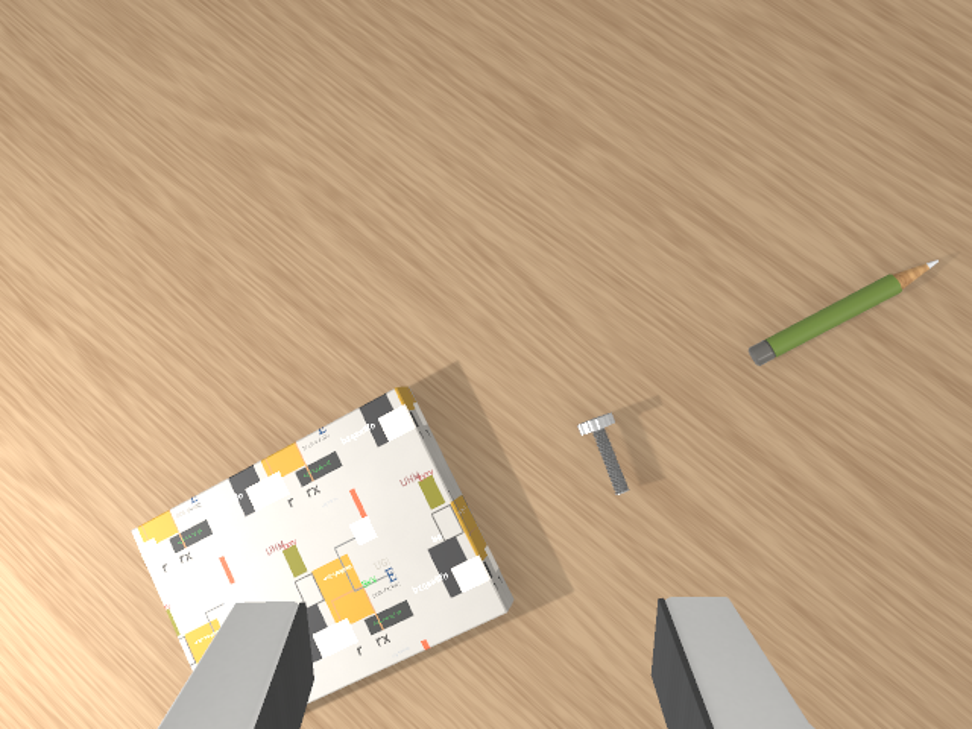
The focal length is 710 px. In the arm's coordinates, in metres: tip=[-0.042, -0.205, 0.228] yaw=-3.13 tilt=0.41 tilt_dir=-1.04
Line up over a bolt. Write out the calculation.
Bolt: pixel (606, 450)
Spot straight below the gripper: (591, 447)
Gap right in the picture ≈ 0.008 m
Gap up in the picture ≈ 0.000 m
Picture right, in the arm's axes = (cos(yaw), sin(yaw)) = (cos(-3.13), sin(-3.13)) = (-1.000, -0.012)
Picture up, in the arm's axes = (-sin(yaw), cos(yaw)) = (0.012, -1.000)
Move = gap right × picture right + gap up × picture up = 0.008 × (-1.000, -0.012) + 0.000 × (0.012, -1.000) = (-0.008, 0.000) m
Target = tip + move = (-0.042, -0.205) + (-0.008, 0.000) = (-0.050, -0.205) m
Length of the move = √((-0.008)² + 0.000²) = 0.008 m
Already lined up (within 0.02 m)? 0.008 < 0.02, so yes
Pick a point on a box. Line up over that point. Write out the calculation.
Box: pixel (334, 545)
Spot straight below the gripper: (591, 447)
Gap right in the picture ≈ -0.139 m
Gap up in the picture ≈ -0.053 m
Picture right, in the arm's axes = (cos(yaw), sin(yaw)) = (cos(-3.13), sin(-3.13)) = (-1.000, -0.012)
Picture up, in the arm's axes = (-sin(yaw), cos(yaw)) = (0.012, -1.000)
Move = gap right × picture right + gap up × picture up = -0.139 × (-1.000, -0.012) + (-0.053) × (0.012, -1.000) = (0.138, 0.055) m
Target = tip + move = (-0.042, -0.205) + (0.138, 0.055) = (0.096, -0.150) m
Length of the move = √(0.138² + 0.055²) = 0.149 m
Already lined up (within 0.02 m)? 0.149 ≥ 0.02, so no
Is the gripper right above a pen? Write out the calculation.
Pen: pixel (836, 315)
Spot straight below the gripper: (591, 447)
Gap right in the picture ≈ 0.120 m
Gap up in the picture ≈ 0.068 m
Picture right, in the arm's axes = (cos(yaw), sin(yaw)) = (cos(-3.13), sin(-3.13)) = (-1.000, -0.012)
Picture up, in the arm's axes = (-sin(yaw), cos(yaw)) = (0.012, -1.000)
Move = gap right × picture right + gap up × picture up = 0.120 × (-1.000, -0.012) + 0.068 × (0.012, -1.000) = (-0.119, -0.069) m
Target = tip + move = (-0.042, -0.205) + (-0.119, -0.069) = (-0.161, -0.274) m
Length of the move = √((-0.119)² + (-0.069)²) = 0.138 m
Lined up (within 0.02 m)? 0.138 ≥ 0.02, so no
